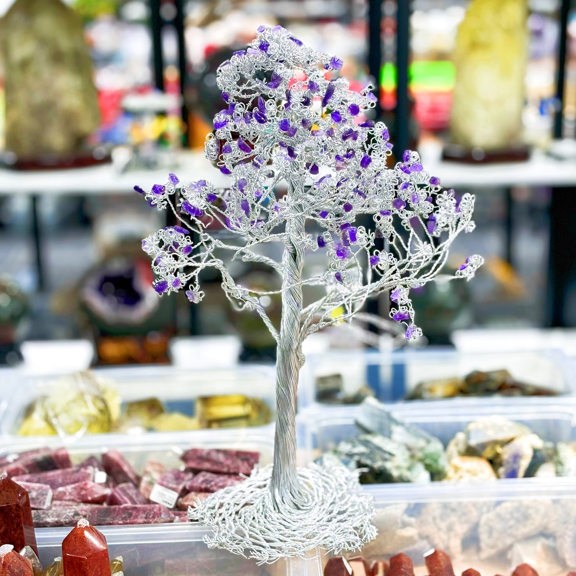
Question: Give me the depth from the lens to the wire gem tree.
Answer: The camera is 0.614 m from the wire gem tree.

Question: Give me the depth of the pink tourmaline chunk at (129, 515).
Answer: The camera is 0.683 m from the pink tourmaline chunk at (129, 515).

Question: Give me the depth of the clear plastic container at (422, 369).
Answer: The camera is 0.919 m from the clear plastic container at (422, 369).

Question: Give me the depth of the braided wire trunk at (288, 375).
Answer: The camera is 0.650 m from the braided wire trunk at (288, 375).

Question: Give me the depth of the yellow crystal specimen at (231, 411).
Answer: The camera is 0.829 m from the yellow crystal specimen at (231, 411).

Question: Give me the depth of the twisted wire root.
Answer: The camera is 0.645 m from the twisted wire root.

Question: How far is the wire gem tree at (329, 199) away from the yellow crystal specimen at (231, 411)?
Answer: They're about 0.257 m apart.

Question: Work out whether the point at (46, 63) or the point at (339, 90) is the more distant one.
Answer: The point at (46, 63) is further away.

